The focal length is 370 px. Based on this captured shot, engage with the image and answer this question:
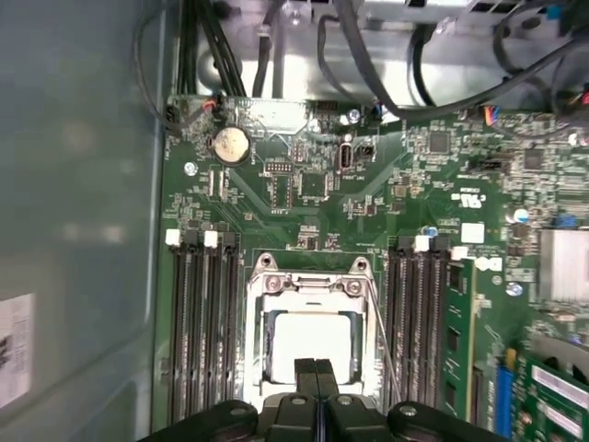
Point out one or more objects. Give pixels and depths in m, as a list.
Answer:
- cpu (311,343): 0.205 m
- motherboard (304,193): 0.215 m

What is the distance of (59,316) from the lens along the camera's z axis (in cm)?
12.4

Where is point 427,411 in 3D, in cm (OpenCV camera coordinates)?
(3.9, 5.4, 10.4)

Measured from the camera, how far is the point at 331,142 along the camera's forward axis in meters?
0.22

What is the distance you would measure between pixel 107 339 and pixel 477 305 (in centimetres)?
20.0

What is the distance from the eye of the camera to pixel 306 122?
216mm

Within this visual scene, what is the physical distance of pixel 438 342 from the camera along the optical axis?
21.0 centimetres

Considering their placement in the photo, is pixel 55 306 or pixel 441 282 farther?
pixel 441 282

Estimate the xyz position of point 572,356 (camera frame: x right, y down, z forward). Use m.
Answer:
(0.131, 0.061, 0.168)

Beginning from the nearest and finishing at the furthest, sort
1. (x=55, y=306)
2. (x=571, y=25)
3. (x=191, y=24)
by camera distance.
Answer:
(x=55, y=306) → (x=571, y=25) → (x=191, y=24)

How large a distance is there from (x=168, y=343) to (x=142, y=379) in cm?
2.3

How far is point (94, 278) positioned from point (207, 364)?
0.09 m

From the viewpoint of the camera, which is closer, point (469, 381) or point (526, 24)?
point (469, 381)

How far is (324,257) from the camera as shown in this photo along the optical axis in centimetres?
21.4

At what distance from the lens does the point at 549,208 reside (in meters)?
0.22

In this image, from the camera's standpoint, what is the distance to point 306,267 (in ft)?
0.70

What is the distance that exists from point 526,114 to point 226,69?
0.608ft

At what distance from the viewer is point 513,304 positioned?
0.709 feet
